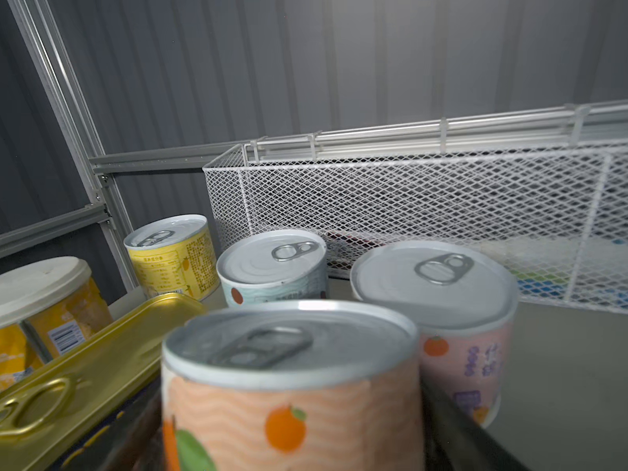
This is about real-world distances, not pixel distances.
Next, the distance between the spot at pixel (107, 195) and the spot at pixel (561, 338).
about 0.725m

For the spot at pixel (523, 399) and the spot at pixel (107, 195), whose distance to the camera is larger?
the spot at pixel (107, 195)

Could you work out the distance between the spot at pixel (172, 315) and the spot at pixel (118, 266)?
about 0.594m

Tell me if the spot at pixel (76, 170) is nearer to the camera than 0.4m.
no

